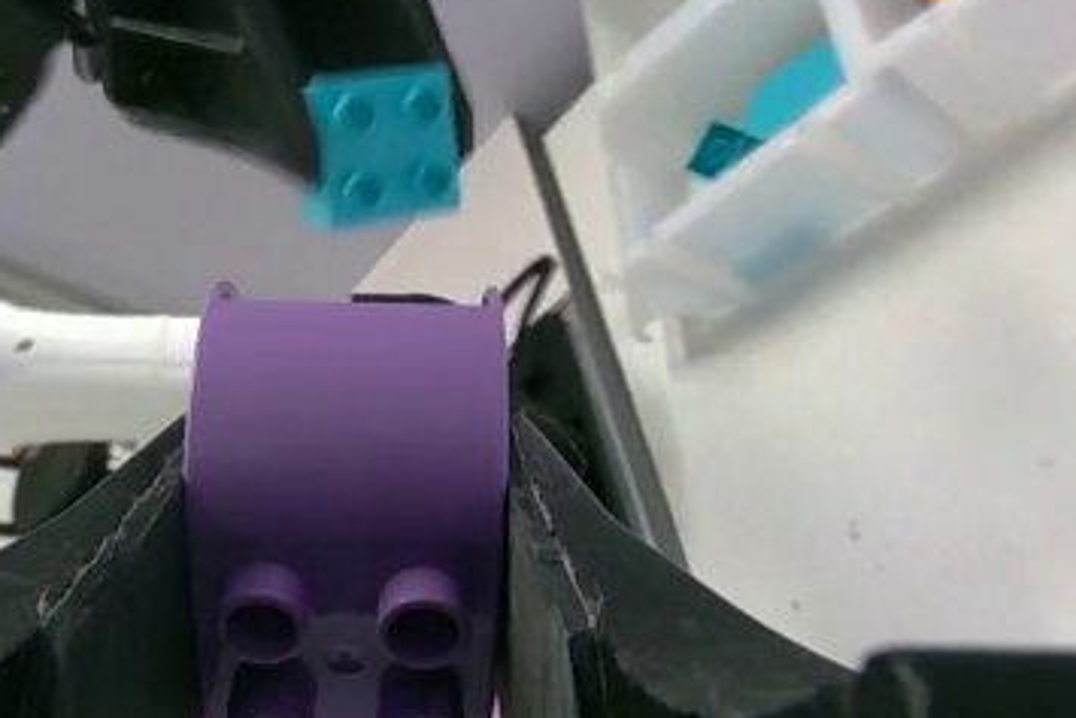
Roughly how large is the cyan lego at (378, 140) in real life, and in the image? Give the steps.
True size ≈ 3.1 cm
Edge pixels: (373, 74), (386, 218)
Apparent size = √((386 - 373)² + (218 - 74)²) = 145 px
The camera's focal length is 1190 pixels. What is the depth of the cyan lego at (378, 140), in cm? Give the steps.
Depth = focal length · true size / apparent size = 1190 · 3.1 / 145 = 25.4 cm
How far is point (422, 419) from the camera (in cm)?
11.6
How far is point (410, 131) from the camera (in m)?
0.26
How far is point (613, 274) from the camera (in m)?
0.70
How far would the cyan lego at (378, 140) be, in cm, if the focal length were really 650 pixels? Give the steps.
Depth = focal length · true size / apparent size = 650 · 3.1 / 145 = 13.9 cm
